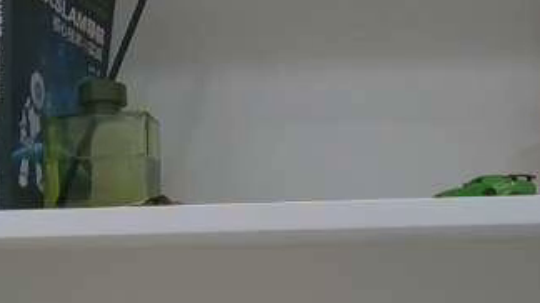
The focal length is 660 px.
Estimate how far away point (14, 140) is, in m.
0.49
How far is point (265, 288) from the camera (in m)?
0.65
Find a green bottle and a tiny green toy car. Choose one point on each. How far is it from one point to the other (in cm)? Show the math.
Green bottle: at (102, 152), depth ≈ 53.7 cm
Tiny green toy car: at (512, 182), depth ≈ 47.6 cm
Difference in the image plane ≈ 31.0 cm
Depth difference = 53.7 - 47.6 = 6.1 cm
Straight-line distance = sqrt(difference in the image plane^2 + depth difference^2) = sqrt(31.0^2 + 6.1^2) = 31.6 cm
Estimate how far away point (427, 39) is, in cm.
65.1
